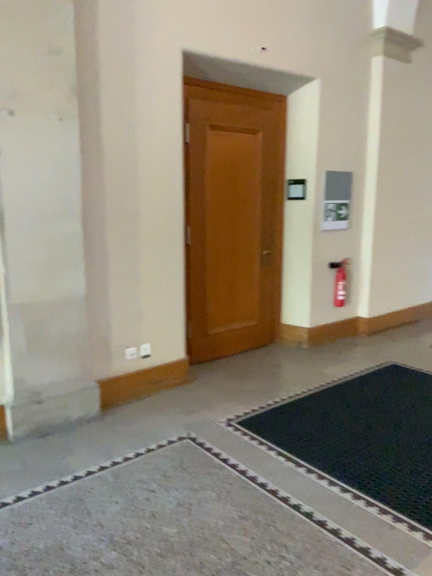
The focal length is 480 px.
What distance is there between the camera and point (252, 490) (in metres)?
2.56

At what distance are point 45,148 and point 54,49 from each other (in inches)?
23.7

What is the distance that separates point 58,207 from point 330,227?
2912 mm

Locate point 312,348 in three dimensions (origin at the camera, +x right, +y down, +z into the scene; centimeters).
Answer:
(100, 69, 493)

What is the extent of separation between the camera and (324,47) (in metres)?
4.52

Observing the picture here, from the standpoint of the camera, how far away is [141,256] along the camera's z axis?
3.65m

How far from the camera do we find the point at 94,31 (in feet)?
10.4

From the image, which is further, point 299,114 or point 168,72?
point 299,114

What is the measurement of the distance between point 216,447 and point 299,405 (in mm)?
880

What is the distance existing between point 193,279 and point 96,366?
4.14 ft

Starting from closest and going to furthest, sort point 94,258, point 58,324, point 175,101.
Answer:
point 58,324 < point 94,258 < point 175,101

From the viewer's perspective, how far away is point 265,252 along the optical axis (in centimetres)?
487

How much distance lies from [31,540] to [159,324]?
1877 mm

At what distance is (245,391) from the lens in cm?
385

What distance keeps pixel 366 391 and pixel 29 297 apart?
2.63 meters

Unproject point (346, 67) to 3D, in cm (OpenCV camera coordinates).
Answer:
(130, -212, 476)

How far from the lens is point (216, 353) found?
463 cm

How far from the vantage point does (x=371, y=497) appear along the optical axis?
248cm

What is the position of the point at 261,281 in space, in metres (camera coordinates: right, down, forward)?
(0.47, 0.00, 4.89)

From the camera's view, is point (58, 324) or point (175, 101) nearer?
point (58, 324)

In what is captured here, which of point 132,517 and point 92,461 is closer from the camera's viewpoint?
point 132,517

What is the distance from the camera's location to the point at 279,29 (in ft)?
13.7

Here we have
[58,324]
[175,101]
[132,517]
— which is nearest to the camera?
[132,517]
